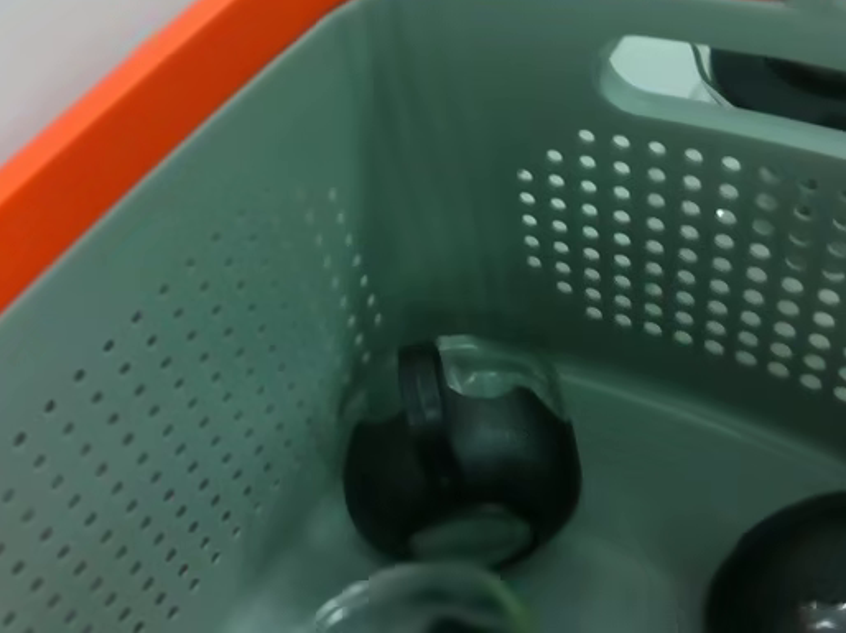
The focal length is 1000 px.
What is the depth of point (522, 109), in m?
0.291
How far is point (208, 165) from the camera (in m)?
0.253
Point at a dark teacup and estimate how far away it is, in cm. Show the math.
Location: (460, 461)
Edge pixels: (348, 444), (578, 457)
Size in pixels = √((578 - 348)² + (457 - 444)²) = 230 px
Real size ≈ 7.4 cm
Distance = focal length · real size / size in pixels = 1000 · 7.4 / 230 = 32.2 cm
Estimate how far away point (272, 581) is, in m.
0.341
